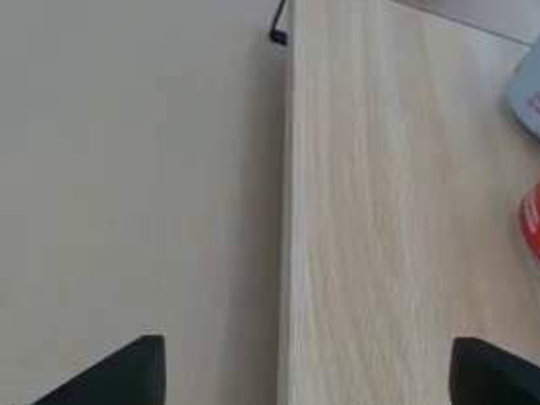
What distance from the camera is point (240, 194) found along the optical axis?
0.31m

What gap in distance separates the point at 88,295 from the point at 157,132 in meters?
0.11

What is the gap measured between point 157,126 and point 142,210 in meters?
0.06

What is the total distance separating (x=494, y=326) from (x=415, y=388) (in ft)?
0.16

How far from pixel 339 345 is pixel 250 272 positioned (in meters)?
0.07

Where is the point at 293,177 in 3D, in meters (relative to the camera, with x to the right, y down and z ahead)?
(0.009, -0.010, 0.262)

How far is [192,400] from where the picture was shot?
0.23m

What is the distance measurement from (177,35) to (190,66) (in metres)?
0.03

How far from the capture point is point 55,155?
289 mm

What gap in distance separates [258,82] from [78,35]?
0.10 metres

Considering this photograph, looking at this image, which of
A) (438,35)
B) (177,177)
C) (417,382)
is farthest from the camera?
(438,35)

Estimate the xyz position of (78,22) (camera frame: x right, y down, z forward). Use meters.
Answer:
(-0.108, -0.100, 0.358)

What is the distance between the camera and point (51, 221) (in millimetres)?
264

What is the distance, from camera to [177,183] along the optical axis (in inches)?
11.88

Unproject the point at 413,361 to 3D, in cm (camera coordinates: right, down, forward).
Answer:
(5.0, 5.6, 21.8)

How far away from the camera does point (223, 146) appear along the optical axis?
0.33 meters

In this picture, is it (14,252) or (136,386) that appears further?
(14,252)

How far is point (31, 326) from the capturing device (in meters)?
0.23

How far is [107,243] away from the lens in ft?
0.87

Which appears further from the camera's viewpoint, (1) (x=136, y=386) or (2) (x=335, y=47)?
(2) (x=335, y=47)

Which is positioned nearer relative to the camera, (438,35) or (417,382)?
(417,382)

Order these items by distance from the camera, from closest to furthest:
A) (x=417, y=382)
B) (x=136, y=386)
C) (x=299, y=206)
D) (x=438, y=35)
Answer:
(x=136, y=386) → (x=417, y=382) → (x=299, y=206) → (x=438, y=35)

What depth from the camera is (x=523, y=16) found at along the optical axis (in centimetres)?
53.9
